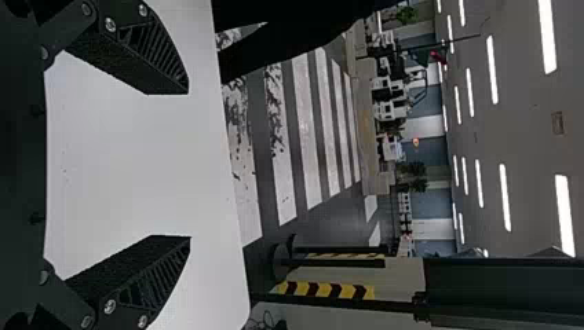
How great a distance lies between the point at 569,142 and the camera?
3.116 meters

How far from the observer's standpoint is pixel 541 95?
3668 millimetres

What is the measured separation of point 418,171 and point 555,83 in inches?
387.46

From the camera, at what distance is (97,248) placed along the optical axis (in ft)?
1.398

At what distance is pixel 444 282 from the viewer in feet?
4.738

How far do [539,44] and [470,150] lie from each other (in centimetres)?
526.6

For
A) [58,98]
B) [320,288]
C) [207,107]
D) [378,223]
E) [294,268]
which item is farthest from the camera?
[378,223]

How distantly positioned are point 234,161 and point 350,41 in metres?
5.288

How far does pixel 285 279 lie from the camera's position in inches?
100.84

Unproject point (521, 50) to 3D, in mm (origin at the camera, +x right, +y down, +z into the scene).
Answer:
(3157, -1601, 4168)

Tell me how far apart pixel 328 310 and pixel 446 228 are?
39.751ft

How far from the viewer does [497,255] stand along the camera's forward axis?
6466 millimetres

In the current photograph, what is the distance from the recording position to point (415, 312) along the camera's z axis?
138.0 centimetres

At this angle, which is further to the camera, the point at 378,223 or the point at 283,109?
the point at 378,223

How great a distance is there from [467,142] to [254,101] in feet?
27.216

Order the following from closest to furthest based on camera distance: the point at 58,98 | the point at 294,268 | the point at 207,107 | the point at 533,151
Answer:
1. the point at 58,98
2. the point at 207,107
3. the point at 294,268
4. the point at 533,151

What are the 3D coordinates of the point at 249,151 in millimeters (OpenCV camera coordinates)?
(-361, -91, 2317)

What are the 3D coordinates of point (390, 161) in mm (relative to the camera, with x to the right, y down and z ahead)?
(2901, -66, 9261)

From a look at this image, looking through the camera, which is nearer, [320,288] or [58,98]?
[58,98]

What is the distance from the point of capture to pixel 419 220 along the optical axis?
42.946ft

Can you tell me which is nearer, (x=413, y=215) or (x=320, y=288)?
(x=320, y=288)

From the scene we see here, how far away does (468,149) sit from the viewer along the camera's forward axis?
28.576ft

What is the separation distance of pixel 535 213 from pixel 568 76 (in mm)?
2071
